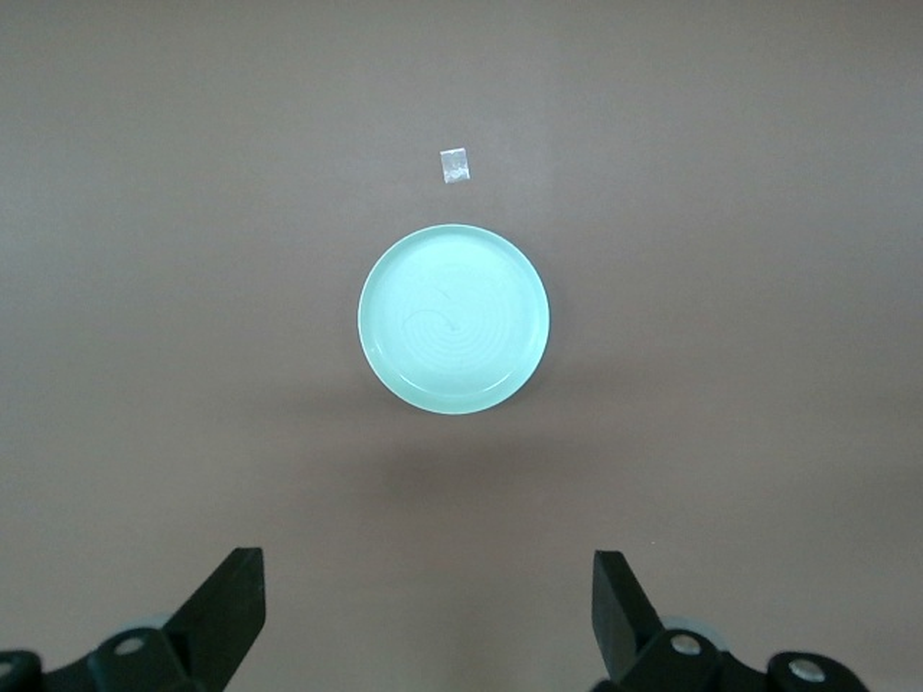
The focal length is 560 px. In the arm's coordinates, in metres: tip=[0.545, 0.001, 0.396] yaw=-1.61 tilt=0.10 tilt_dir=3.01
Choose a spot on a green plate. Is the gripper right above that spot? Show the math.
Green plate: pixel (455, 317)
Spot straight below the gripper: (459, 341)
Error right in the image ≈ -0.004 m
Error up in the image ≈ 0.023 m
Image right, in the arm's axes = (cos(yaw), sin(yaw)) = (cos(-1.61), sin(-1.61)) = (-0.039, -0.999)
Image up, in the arm's axes = (-sin(yaw), cos(yaw)) = (0.999, -0.039)
Move = error right × image right + error up × image up = -0.004 × (-0.039, -0.999) + 0.023 × (0.999, -0.039) = (0.023, 0.003) m
Goal = tip + move = (0.545, 0.001) + (0.023, 0.003) = (0.568, 0.004) m
Distance to move = √(0.023² + 0.003²) = 0.023 m
Lined up (within 0.02 m)? 0.023 ≥ 0.02, so no
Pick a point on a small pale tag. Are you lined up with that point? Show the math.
Small pale tag: pixel (457, 167)
Spot straight below the gripper: (459, 341)
Error right in the image ≈ 0.002 m
Error up in the image ≈ 0.166 m
Image right, in the arm's axes = (cos(yaw), sin(yaw)) = (cos(-1.61), sin(-1.61)) = (-0.039, -0.999)
Image up, in the arm's axes = (-sin(yaw), cos(yaw)) = (0.999, -0.039)
Move = error right × image right + error up × image up = 0.002 × (-0.039, -0.999) + 0.166 × (0.999, -0.039) = (0.166, -0.008) m
Goal = tip + move = (0.545, 0.001) + (0.166, -0.008) = (0.711, -0.007) m
Distance to move = √(0.166² + (-0.008)²) = 0.166 m
Lined up (within 0.02 m)? 0.166 ≥ 0.02, so no
